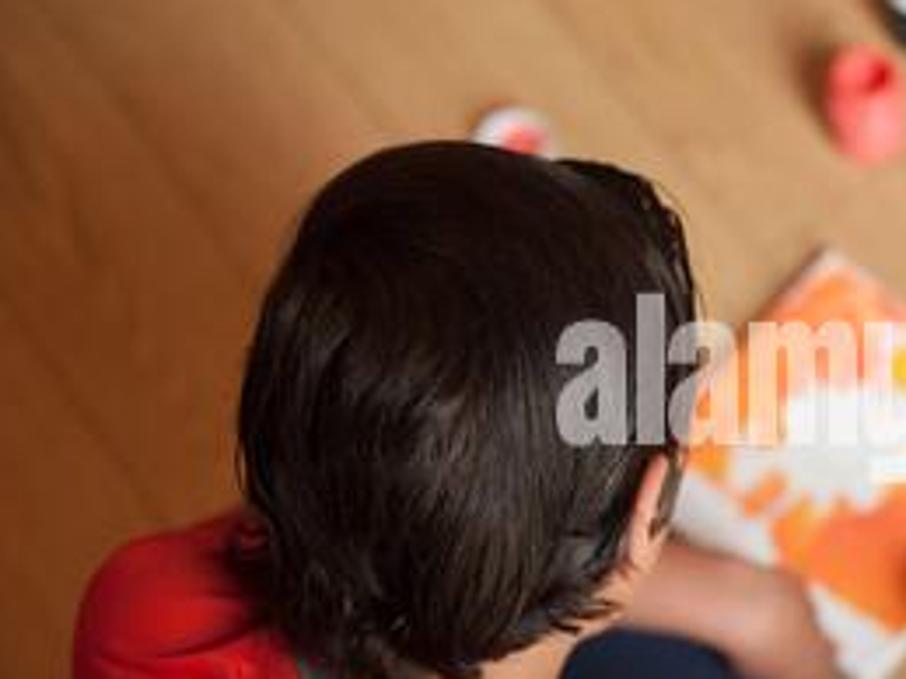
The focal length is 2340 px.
Query: What's the spatial distance between the boy seen from above at [508, 617] and pixel [439, 292]?
Result: 6.2 inches or so.
Query: The boy seen from above and the red paint container: which one is nearer to the camera?
Result: The boy seen from above is closer.
Query: From the red paint container at [865, 103], how far is pixel [456, 502]?
Result: 22.1 inches
Query: Kindly provide the distance between pixel [844, 372] and pixel [306, 292].
Result: About 20.4 inches, straight-line.
